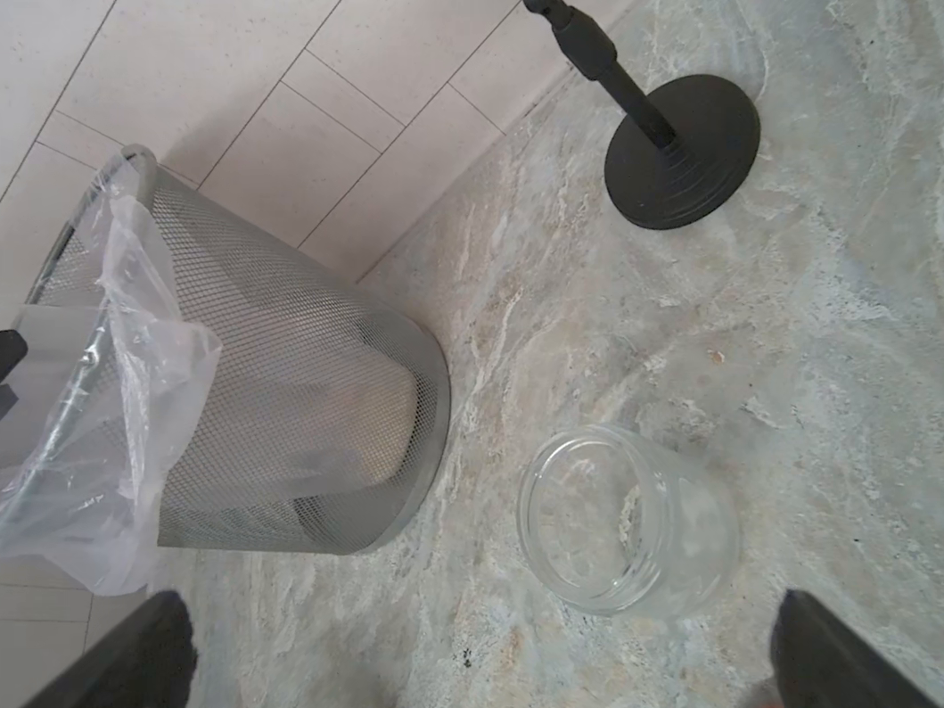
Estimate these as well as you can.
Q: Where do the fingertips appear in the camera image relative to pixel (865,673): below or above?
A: above
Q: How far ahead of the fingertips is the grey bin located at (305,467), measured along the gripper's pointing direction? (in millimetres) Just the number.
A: 271
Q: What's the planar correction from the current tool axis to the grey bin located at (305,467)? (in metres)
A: left 0.12, then down 0.23
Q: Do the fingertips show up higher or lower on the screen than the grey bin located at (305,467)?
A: lower
